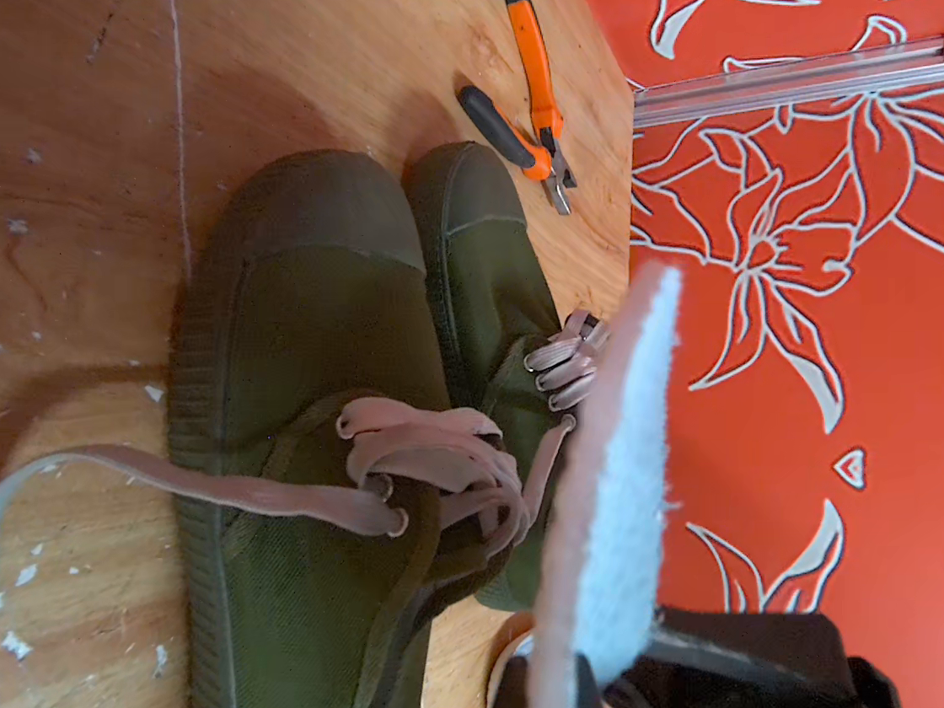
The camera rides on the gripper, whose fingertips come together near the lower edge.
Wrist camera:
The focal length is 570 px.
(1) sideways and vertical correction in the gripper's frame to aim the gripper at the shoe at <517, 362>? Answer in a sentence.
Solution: In the end effector's frame, pointing the fingers straight at the shoe at <517, 362> calls for a shift of 15 mm left and 43 mm down.
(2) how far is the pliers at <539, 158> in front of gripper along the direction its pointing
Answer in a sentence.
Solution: The forward distance from the fingertips along the gripper's pointing direction to the pliers at <539, 158> is 370 mm.
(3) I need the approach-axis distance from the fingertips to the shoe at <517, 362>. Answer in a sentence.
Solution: Measured along the approach axis, the fingertips are short of the shoe at <517, 362> by 197 mm.
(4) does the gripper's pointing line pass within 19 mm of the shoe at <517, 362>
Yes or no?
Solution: no
